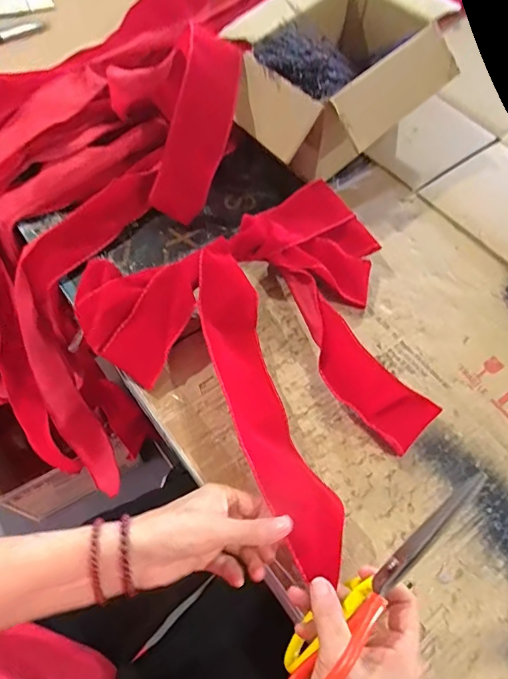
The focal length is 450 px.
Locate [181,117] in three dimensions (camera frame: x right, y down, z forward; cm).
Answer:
(-7.9, -23.6, 51.0)

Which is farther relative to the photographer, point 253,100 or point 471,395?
point 253,100

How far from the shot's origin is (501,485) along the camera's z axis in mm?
436

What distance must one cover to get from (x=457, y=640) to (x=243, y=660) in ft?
0.668

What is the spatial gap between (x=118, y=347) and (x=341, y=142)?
0.372 meters

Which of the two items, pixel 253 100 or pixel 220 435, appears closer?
pixel 220 435

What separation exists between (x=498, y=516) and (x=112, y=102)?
638 millimetres

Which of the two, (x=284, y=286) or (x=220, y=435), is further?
(x=284, y=286)

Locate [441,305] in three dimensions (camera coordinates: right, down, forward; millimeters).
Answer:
(213, -36, 534)

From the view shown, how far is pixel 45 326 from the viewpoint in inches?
21.99

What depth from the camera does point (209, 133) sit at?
52.6 cm

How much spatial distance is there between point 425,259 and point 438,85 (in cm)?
20.3

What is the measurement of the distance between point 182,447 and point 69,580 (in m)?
0.155

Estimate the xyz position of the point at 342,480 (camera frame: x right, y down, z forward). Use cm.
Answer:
(8.5, 13.6, 42.7)

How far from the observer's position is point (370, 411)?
42.4 centimetres

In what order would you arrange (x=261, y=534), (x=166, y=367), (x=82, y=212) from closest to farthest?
(x=261, y=534), (x=166, y=367), (x=82, y=212)

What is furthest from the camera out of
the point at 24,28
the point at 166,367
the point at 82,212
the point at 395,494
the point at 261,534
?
the point at 24,28

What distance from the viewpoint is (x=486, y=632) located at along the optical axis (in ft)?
1.216

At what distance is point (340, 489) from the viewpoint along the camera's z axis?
422 millimetres

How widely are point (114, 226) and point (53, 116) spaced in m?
0.185

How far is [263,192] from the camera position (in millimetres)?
614

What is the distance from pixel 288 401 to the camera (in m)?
0.465

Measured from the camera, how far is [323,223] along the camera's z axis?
1.739 ft
